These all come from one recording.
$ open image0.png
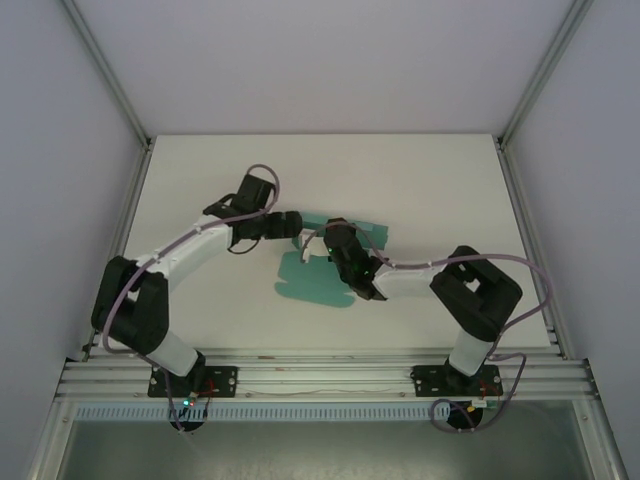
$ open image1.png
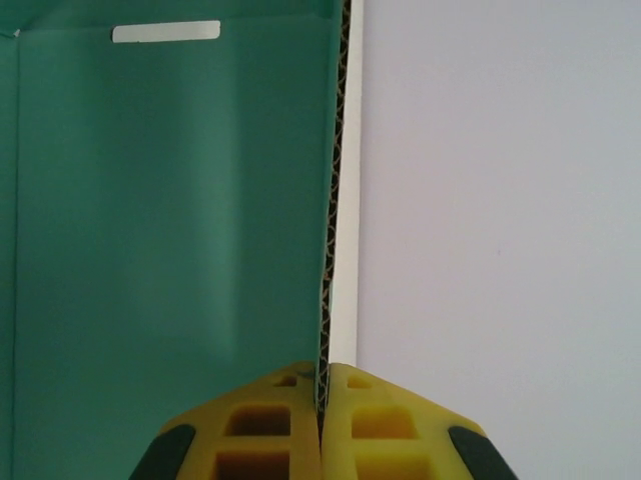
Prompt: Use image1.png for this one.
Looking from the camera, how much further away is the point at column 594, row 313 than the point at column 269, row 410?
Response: 14.0 inches

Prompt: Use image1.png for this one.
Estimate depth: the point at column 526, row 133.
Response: 16.5 inches

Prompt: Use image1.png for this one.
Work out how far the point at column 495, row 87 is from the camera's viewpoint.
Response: 16.6 inches

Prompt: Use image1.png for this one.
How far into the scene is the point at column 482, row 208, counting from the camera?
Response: 17.9 inches

